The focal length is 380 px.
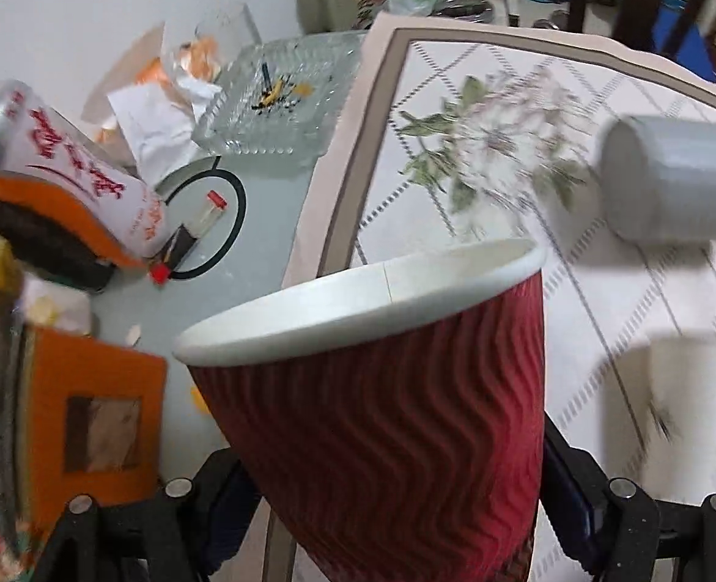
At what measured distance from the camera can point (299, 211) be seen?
0.281m

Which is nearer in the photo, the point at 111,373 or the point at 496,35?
the point at 111,373

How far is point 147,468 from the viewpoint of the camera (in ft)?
0.782

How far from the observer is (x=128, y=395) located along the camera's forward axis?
228mm

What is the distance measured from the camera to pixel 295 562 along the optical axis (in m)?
0.204

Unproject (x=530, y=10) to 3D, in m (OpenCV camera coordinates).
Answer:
(0.747, -1.331, 1.245)

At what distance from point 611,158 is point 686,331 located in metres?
0.135

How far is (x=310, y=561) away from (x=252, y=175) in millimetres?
303

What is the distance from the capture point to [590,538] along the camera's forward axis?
0.183 feet

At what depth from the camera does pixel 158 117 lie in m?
0.296

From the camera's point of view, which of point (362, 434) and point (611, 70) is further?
point (611, 70)

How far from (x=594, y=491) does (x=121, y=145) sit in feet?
1.149

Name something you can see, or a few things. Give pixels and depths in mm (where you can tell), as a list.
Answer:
- can (66, 165)
- red ribbed paper cup (391, 446): 59 mm
- glass tray (280, 98)
- orange box (91, 422): 191 mm

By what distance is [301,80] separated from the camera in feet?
1.033

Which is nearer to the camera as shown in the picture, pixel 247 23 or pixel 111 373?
pixel 111 373

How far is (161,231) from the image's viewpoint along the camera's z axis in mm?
295

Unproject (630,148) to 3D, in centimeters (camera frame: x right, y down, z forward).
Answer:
(14.9, -8.3, 15.8)

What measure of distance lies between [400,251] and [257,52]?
27.7 cm
